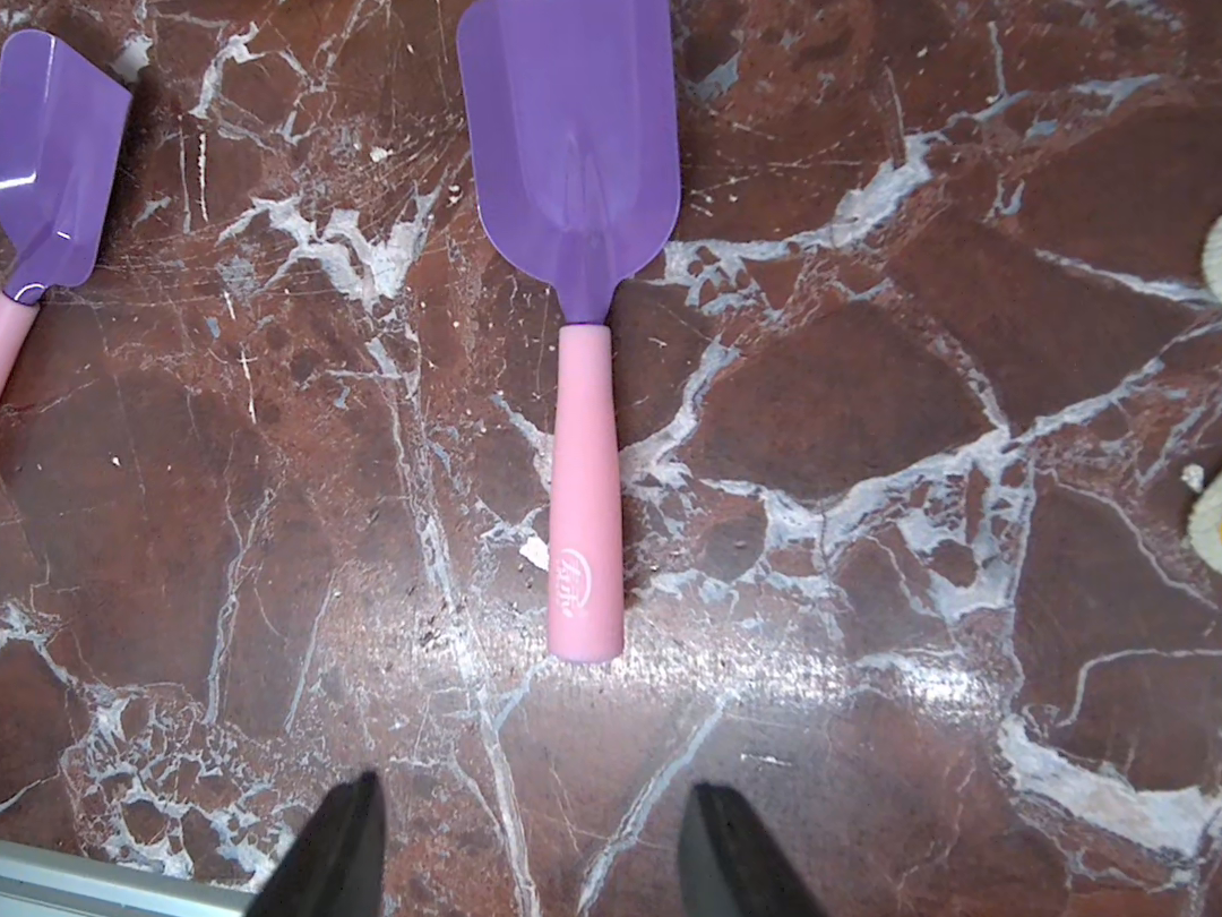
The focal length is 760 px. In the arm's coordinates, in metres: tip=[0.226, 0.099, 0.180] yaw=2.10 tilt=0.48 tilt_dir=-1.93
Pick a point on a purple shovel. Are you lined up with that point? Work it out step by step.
Purple shovel: pixel (59, 104)
Going straight down, the gripper lands at: (694, 488)
Offset right in the image ≈ -0.254 m
Offset up in the image ≈ 0.132 m
Image right, in the arm's axes = (cos(yaw), sin(yaw)) = (cos(2.10), sin(2.10)) = (-0.505, 0.863)
Image up, in the arm's axes = (-sin(yaw), cos(yaw)) = (-0.863, -0.505)
Move = offset right · image right + offset up · image up = -0.254 · (-0.505, 0.863) + 0.132 · (-0.863, -0.505) = (0.014, -0.286) m
Goal = tip + move = (0.226, 0.099) + (0.014, -0.286) = (0.240, -0.187) m
Distance to move = √(0.014² + (-0.286)²) = 0.286 m
Lined up (within 0.02 m)? 0.286 ≥ 0.02, so no
